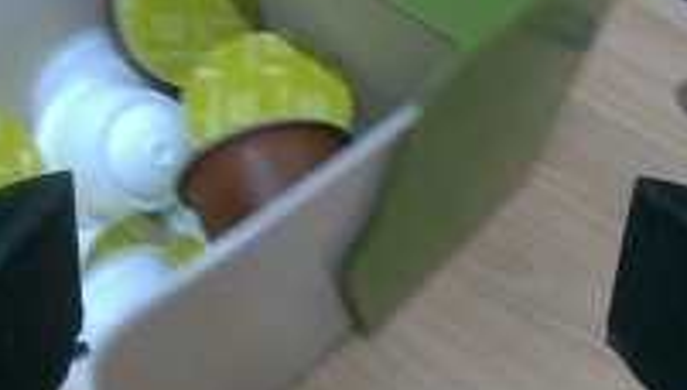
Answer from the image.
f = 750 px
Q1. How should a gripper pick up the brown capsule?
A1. Gently, without crushing or puncturing it.

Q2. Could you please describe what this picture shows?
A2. The picture shows an open box with green flaps on a wood-grain surface, containing brown and white capsules, some with yellow-green lids, with dark gripper fingers at the left and right edges.

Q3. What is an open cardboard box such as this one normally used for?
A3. It is normally used for storing, packaging or transporting items.

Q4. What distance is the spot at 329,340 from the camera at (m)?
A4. Around 0.252 meters.

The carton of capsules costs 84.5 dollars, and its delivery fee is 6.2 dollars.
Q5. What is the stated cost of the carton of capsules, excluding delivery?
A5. The stated cost of the carton is 84.5 dollars.

